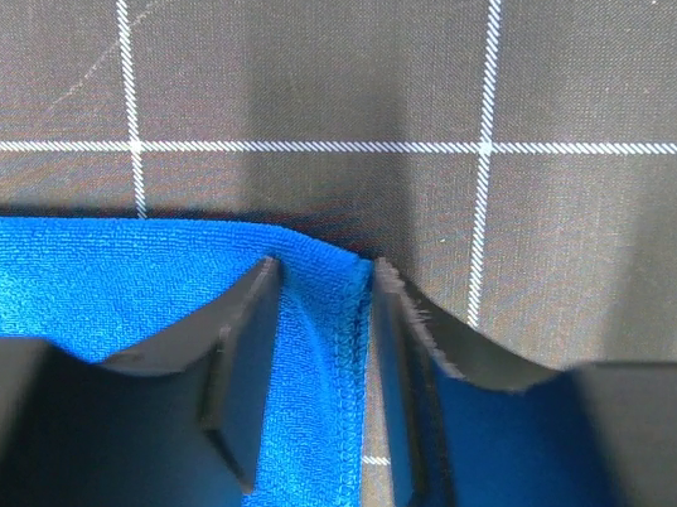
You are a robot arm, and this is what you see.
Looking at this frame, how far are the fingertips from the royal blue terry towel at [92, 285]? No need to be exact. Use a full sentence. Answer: The distance from the fingertips to the royal blue terry towel at [92, 285] is 8 cm.
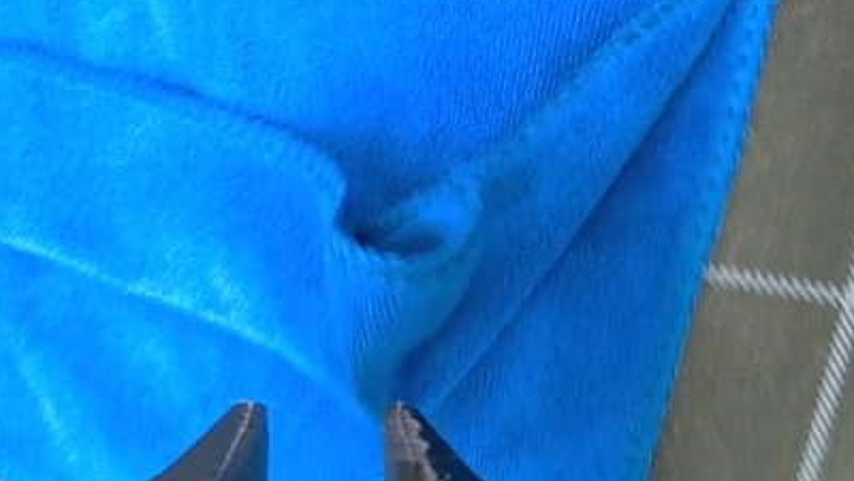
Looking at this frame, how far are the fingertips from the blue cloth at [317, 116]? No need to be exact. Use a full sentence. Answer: The distance from the fingertips to the blue cloth is 8 cm.
